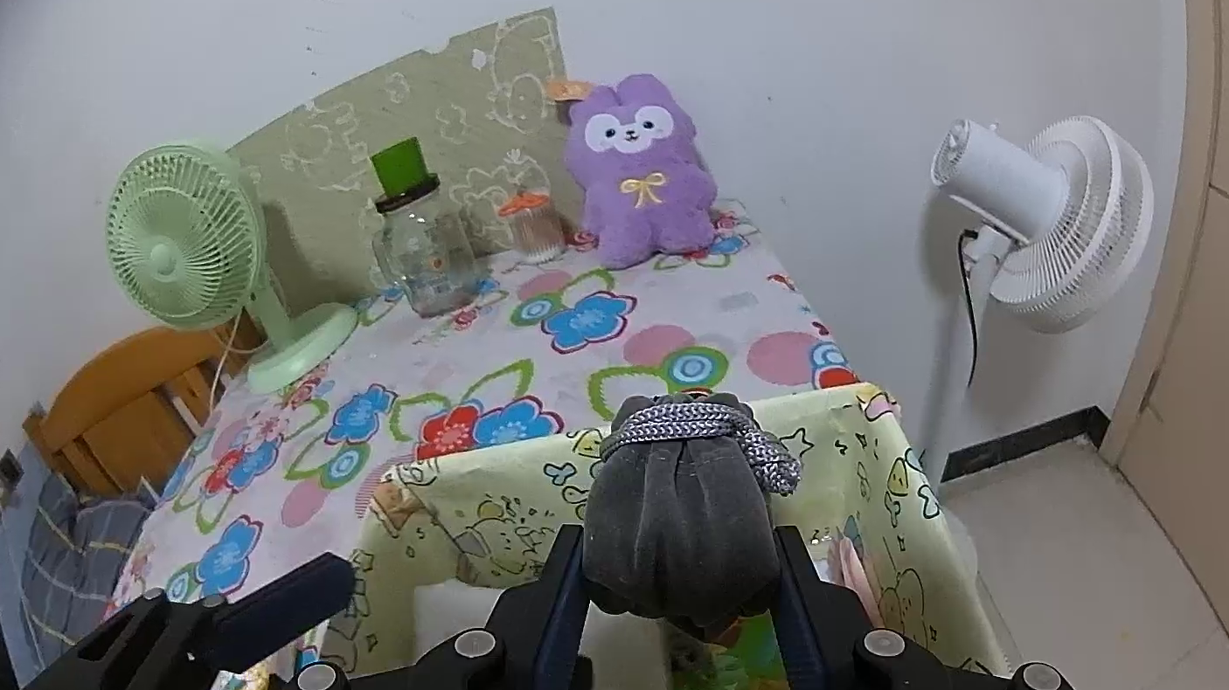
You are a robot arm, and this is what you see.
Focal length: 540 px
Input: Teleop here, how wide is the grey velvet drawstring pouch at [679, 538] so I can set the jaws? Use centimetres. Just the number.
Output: 4.0
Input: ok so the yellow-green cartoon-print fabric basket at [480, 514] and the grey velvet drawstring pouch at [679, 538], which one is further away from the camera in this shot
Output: yellow-green cartoon-print fabric basket
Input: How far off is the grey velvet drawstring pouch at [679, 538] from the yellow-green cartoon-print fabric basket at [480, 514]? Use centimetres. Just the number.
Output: 12.8
